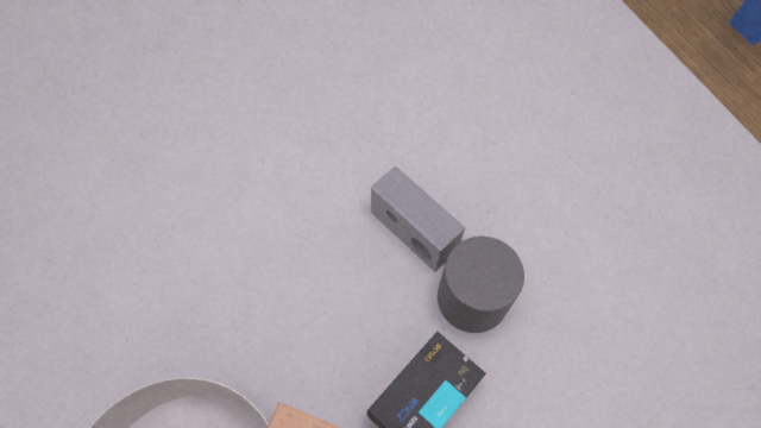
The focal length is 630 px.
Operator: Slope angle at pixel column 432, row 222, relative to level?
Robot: About 0°
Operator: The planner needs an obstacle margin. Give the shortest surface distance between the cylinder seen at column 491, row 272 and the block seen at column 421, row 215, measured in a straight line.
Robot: About 0.8 cm
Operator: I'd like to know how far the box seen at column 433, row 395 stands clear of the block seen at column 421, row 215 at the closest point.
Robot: About 5.7 cm
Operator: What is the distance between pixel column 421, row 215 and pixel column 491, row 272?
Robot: About 7.2 cm
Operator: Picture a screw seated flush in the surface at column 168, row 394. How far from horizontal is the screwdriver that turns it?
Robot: About 3°
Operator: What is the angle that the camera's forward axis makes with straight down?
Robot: About 26°
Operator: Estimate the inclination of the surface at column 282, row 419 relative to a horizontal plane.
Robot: About 0°
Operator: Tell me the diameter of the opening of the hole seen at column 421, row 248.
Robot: About 2.3 cm
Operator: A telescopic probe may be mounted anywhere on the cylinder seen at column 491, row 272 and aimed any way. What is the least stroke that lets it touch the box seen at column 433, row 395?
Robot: About 1.9 cm
